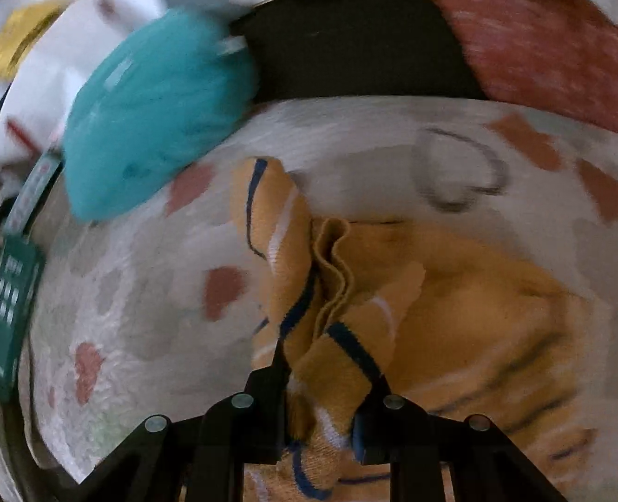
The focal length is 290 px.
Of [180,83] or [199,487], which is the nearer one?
[199,487]

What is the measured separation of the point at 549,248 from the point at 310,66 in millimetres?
402

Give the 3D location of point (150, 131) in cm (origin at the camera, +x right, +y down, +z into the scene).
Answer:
(-21.7, -16.8, 32.6)

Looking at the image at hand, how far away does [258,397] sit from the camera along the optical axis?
0.258ft

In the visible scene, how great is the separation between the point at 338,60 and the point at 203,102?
203mm

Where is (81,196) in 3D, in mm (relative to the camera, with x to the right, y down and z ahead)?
(-376, -97, 356)

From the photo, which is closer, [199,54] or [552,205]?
[552,205]

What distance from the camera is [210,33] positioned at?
0.967 feet

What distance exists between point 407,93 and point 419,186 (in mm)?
196

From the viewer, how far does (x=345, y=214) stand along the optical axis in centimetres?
29.1

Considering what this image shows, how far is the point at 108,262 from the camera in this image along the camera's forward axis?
0.377 metres

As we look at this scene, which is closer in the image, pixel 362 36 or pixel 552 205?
pixel 552 205

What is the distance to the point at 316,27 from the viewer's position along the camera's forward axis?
0.320m

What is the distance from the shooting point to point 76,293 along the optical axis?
1.206 feet

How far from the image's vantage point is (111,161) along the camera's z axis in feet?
1.088

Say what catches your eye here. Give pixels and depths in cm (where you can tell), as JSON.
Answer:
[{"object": "heart-patterned quilt", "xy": [132, 314], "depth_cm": 32.0}, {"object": "red patterned cloth", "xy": [565, 44]}]

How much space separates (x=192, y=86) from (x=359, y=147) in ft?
0.774

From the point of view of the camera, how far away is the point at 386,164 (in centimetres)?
30.5
